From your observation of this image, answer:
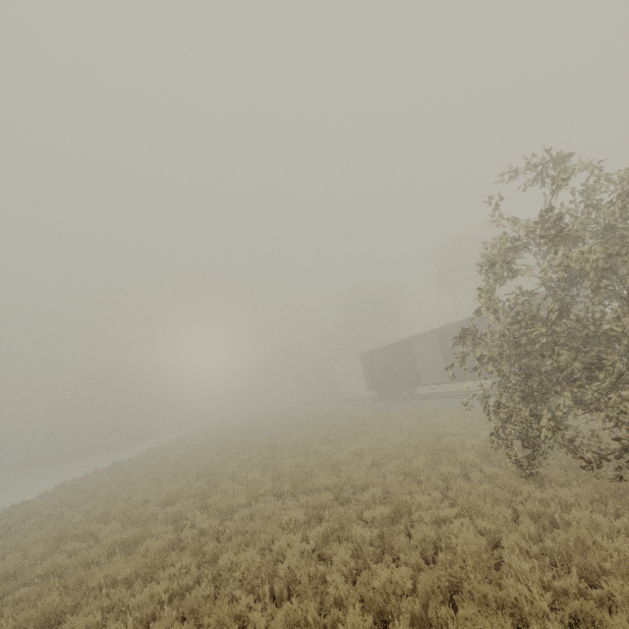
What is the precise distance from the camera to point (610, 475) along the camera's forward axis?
7.19 metres

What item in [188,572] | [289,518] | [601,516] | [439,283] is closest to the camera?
[601,516]

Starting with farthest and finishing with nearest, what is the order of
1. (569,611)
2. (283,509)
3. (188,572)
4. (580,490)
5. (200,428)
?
(200,428) > (283,509) > (188,572) > (580,490) > (569,611)

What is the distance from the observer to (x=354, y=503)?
8.82m

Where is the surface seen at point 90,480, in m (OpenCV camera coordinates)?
(-14.97, 11.09, 21.06)

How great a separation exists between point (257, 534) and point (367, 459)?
515 centimetres

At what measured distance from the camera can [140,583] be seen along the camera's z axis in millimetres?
6852

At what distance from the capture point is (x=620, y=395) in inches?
223

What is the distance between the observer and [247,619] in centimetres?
530

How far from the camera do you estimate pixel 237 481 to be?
45.1 ft

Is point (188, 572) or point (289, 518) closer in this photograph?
point (188, 572)

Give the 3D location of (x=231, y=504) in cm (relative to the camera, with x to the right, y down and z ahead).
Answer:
(-266, 610, 1009)

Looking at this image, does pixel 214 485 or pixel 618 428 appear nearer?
pixel 618 428

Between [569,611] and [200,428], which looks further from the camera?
[200,428]

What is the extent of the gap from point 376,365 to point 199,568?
22.7 m

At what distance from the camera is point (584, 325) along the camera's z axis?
7285mm

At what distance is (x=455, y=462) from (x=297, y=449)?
857cm

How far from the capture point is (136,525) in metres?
10.9

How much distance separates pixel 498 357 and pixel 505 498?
11.3ft

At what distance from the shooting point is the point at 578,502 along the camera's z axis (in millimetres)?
6430
